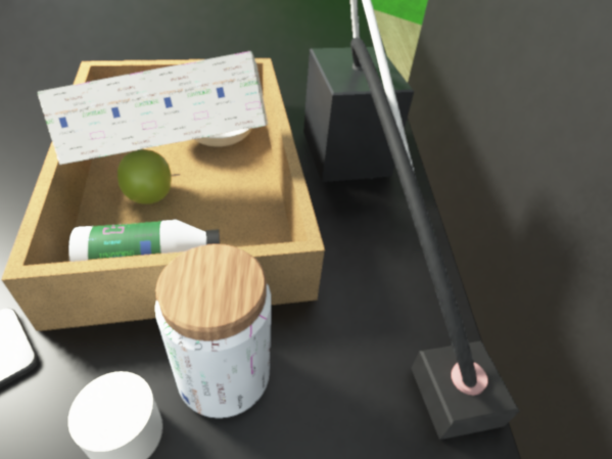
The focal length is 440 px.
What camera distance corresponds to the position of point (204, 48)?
2.719 ft

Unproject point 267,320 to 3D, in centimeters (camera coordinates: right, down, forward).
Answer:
(-2.6, 6.2, 30.0)

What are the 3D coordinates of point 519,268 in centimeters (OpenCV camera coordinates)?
(37.9, 6.9, 78.6)

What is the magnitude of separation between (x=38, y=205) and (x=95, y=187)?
0.133 metres

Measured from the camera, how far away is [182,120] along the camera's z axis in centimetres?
42.7

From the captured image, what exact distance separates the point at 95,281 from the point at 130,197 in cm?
15.0

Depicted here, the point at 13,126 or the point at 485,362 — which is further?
the point at 13,126

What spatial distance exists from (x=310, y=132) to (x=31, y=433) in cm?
45.2

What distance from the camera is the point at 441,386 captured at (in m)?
0.351

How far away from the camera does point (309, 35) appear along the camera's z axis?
905 mm

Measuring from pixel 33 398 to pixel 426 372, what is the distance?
12.62 inches

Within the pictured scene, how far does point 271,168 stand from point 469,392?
36.0 cm

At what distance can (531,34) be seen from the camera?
0.773m

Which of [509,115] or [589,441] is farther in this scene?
[509,115]

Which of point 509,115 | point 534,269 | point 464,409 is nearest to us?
point 464,409

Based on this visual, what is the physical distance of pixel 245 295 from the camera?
0.930 feet

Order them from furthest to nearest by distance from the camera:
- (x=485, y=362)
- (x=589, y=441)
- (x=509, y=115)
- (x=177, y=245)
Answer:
1. (x=509, y=115)
2. (x=589, y=441)
3. (x=177, y=245)
4. (x=485, y=362)

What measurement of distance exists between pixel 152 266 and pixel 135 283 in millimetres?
27

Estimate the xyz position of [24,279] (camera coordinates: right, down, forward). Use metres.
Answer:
(-0.224, 0.040, 0.349)

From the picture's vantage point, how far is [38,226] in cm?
39.1

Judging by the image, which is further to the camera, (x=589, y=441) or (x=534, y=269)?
(x=534, y=269)

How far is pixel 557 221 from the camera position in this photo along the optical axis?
0.684 meters

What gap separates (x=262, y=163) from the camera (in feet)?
1.933
